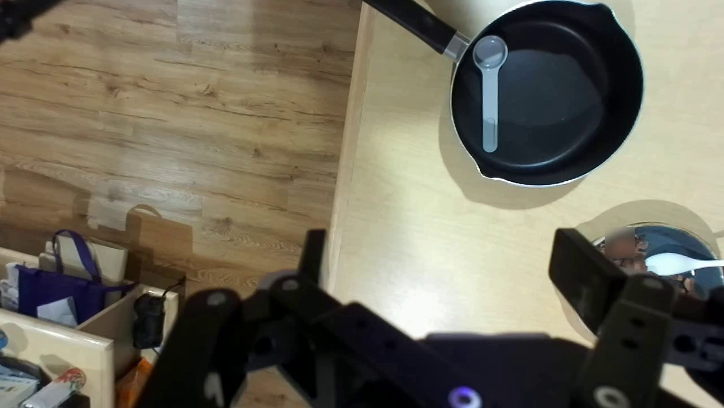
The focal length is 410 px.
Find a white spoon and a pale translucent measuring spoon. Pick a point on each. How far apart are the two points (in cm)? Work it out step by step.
White spoon: pixel (667, 264), depth ≈ 54.6 cm
Pale translucent measuring spoon: pixel (491, 49), depth ≈ 52.8 cm
Difference across the image ≈ 36.4 cm
Depth difference = 54.6 − 52.8 = 1.8 cm
Straight-line distance = √(difference across the image² + depth difference²) = √(36.4² + 1.8²) = 36.4 cm
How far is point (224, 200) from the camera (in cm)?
155.0
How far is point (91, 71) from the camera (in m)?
1.53
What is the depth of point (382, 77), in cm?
56.9
